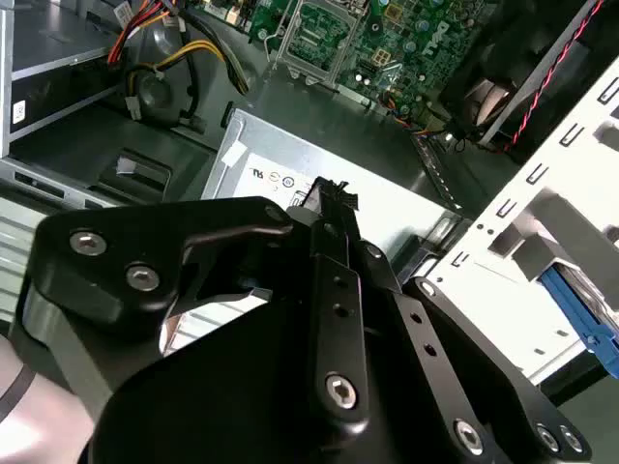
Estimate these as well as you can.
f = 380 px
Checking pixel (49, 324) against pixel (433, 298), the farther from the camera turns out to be pixel (433, 298).
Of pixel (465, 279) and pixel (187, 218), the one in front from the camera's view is pixel (187, 218).
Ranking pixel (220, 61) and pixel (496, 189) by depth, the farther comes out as pixel (220, 61).
